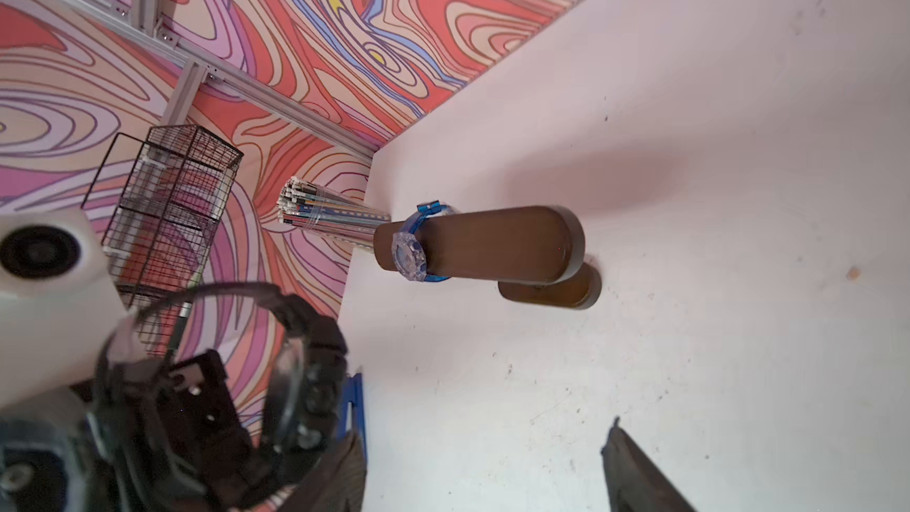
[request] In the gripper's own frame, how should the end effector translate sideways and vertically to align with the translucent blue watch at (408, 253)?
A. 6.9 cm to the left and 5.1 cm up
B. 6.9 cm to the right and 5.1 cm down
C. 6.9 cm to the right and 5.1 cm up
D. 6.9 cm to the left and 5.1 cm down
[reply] D.
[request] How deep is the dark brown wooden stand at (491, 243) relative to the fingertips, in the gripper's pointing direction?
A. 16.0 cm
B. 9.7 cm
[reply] A.
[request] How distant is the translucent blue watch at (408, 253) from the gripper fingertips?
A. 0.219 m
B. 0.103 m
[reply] A.
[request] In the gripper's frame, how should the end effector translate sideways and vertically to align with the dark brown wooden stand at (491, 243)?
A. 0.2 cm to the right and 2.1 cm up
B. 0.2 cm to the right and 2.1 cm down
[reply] B.
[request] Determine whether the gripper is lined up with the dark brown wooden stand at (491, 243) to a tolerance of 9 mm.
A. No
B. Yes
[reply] A.
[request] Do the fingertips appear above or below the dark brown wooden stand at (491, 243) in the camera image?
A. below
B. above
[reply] A.
